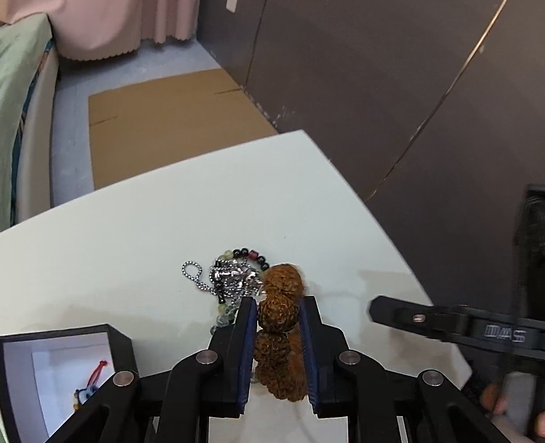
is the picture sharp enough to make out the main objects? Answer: yes, the main objects are clear enough, though the image is a bit soft and the right edge is blurry.
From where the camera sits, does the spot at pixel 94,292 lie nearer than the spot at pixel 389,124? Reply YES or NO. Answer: YES.
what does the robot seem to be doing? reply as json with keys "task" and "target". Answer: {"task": "picking up jewelry from the table, possibly to put it in the box", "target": "brown beaded bracelet"}
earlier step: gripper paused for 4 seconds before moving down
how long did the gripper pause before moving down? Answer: 4 seconds
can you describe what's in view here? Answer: a black two-fingered gripper reaches over a white table, with its tips around a brown beaded bracelet. a silver chain and some darker beads lie just behind it, and there's a black-edged box with a white inside at the lower left. beyond the table you can see a flat piece of cardboard on the floor and a dark brown panel.
